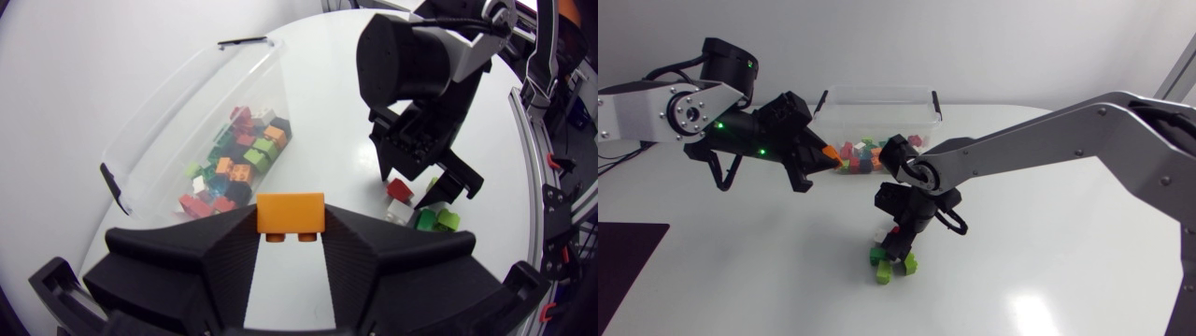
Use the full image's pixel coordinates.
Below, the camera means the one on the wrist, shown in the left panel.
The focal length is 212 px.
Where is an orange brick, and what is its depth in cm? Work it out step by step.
Position in the image: (291, 210)
Endpoints: (290, 193), (290, 234)
Apparent size = 234 − 193 = 41 px
Real size ≈ 1.9 cm
Depth = focal length × real size ÷ apparent size = 212 × 1.9 ÷ 41 = 9.8 cm
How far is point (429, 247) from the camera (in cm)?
3.8
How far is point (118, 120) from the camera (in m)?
0.416
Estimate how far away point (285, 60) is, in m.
0.578
